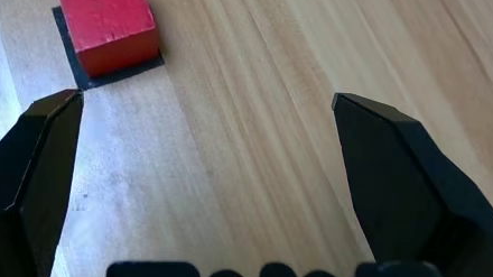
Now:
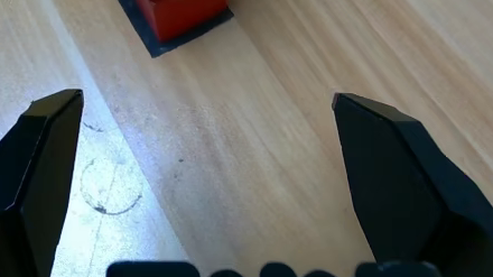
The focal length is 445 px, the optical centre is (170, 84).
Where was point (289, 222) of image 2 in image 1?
hidden
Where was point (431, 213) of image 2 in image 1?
on the gripper
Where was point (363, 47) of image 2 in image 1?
[276, 117]
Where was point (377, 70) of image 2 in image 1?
[283, 141]
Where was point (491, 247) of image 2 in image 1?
on the gripper
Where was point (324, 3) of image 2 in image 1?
[250, 67]
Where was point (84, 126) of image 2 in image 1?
hidden
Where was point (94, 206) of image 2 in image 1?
out of view
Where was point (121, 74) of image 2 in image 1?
hidden
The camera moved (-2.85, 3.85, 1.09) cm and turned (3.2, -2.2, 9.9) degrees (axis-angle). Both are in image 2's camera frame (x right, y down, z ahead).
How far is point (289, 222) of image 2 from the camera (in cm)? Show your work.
In image 1: hidden, so can't triangulate
Estimated depth ≈ 19.7 cm
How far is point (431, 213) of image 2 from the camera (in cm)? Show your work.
In image 1: it moves with the camera, so can't triangulate
Estimated depth ≈ 8.1 cm
